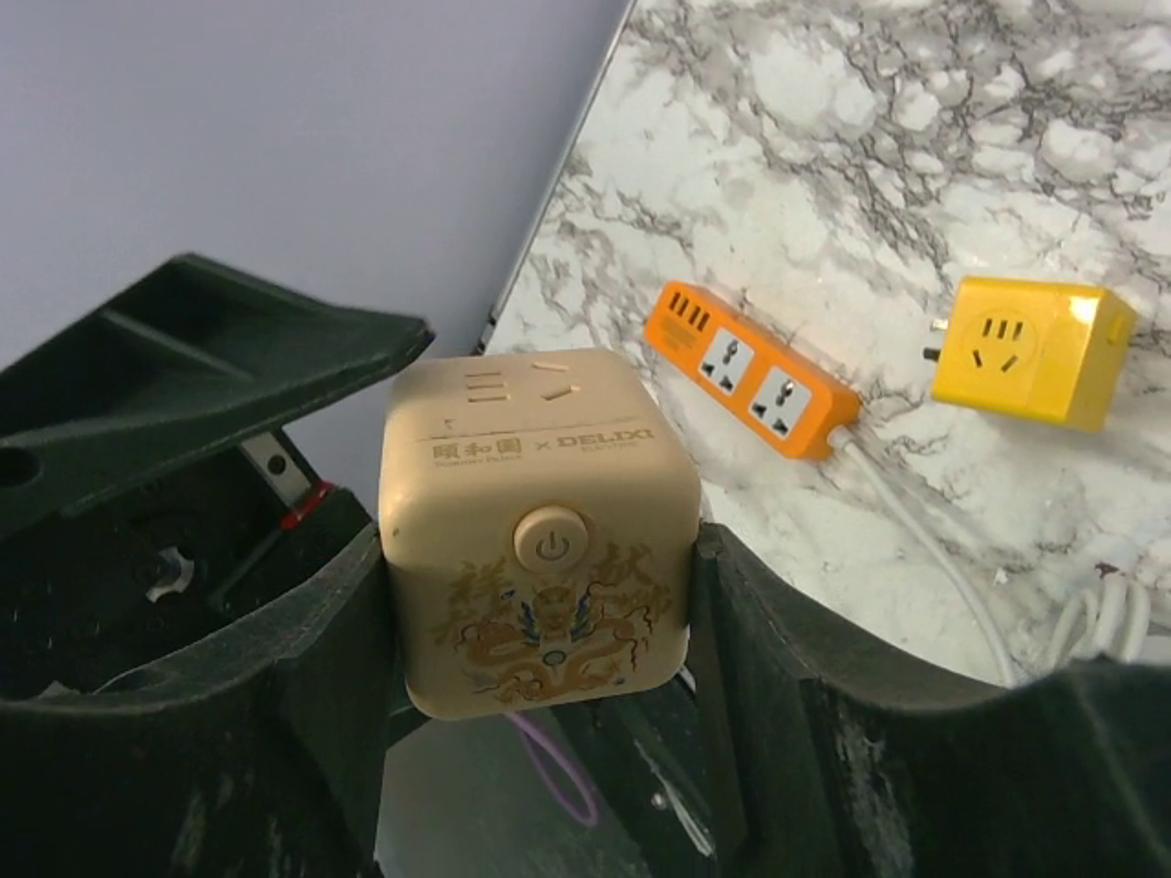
Query: I'm about to grab the yellow cube adapter at [1034, 352]. How wide is it?
A: 16.1 centimetres B: 33.2 centimetres C: 7.8 centimetres
Result: C
Query: Am I right that the beige cube adapter at [538, 492] is wider than 2.6 centimetres?
A: No B: Yes
Result: B
Query: For my lab report, what is the width of the orange power strip?
A: 2.8 centimetres B: 9.4 centimetres C: 5.1 centimetres D: 1.5 centimetres
Result: C
